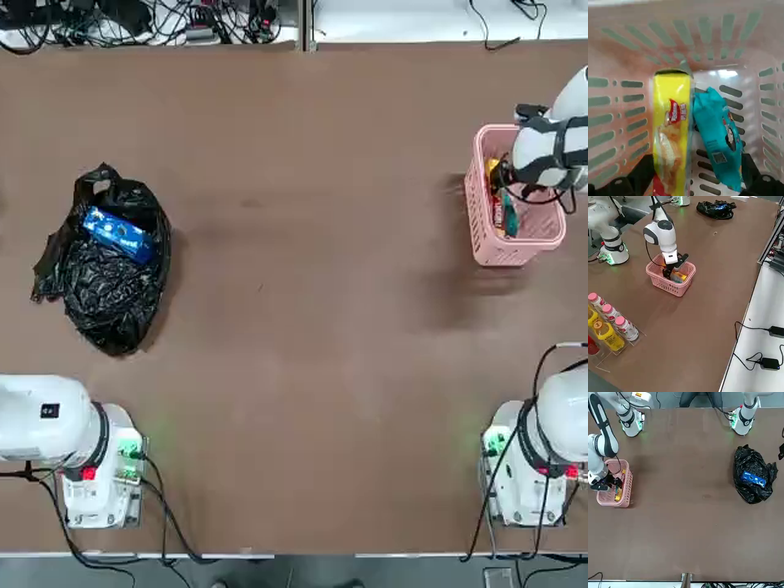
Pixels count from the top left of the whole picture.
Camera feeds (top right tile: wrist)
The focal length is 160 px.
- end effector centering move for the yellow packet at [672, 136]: left 1 in, then up 1 in
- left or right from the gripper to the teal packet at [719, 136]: right
